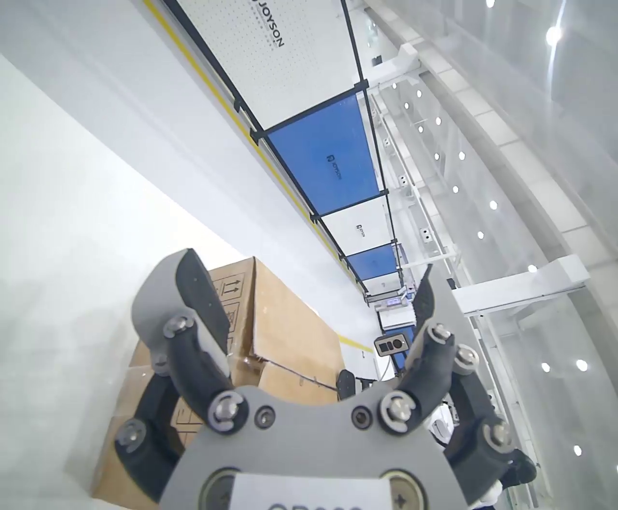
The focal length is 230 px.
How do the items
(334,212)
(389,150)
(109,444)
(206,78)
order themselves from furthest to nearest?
(389,150)
(334,212)
(206,78)
(109,444)

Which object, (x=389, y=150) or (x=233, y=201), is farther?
(x=389, y=150)

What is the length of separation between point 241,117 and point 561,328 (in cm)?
952.1

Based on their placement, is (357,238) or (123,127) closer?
(123,127)

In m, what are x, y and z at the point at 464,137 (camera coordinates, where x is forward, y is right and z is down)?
(8.205, 5.503, -4.324)

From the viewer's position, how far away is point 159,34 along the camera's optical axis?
4.351 ft

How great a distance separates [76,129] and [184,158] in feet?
3.90

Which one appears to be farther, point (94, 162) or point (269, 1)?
point (269, 1)

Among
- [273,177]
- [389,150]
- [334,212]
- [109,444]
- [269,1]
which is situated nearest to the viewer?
[109,444]

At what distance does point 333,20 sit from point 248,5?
59.7 cm

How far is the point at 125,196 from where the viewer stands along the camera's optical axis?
310mm

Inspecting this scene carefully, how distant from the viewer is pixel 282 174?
2.79 metres

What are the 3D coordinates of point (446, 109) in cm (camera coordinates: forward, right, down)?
(867.4, 514.0, -566.0)

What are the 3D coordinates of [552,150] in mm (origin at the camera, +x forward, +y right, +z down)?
(5984, 6752, -2965)

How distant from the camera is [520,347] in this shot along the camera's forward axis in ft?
24.82

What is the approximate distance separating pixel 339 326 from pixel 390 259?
2072 mm

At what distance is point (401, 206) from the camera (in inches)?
351.56

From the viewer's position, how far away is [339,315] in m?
3.52

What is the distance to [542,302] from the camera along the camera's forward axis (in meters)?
6.73

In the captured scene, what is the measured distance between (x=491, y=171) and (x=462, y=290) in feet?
14.07

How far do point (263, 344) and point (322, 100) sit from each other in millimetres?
2354

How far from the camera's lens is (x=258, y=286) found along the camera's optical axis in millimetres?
266

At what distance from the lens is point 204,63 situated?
1764 millimetres
